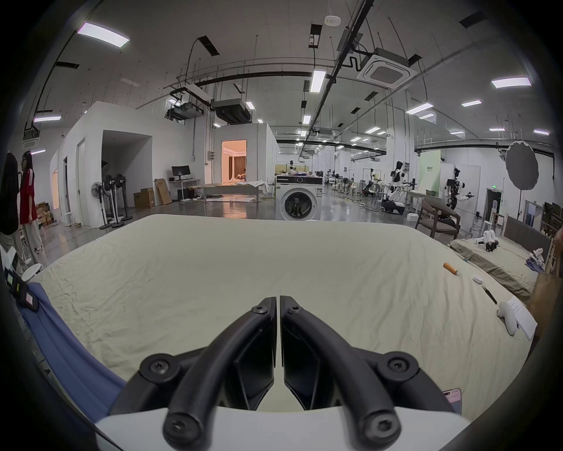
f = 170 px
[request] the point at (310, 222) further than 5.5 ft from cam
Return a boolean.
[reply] false
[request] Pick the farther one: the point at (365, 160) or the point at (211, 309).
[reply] point at (365, 160)
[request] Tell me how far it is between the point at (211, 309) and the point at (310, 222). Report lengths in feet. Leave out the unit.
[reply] 2.6
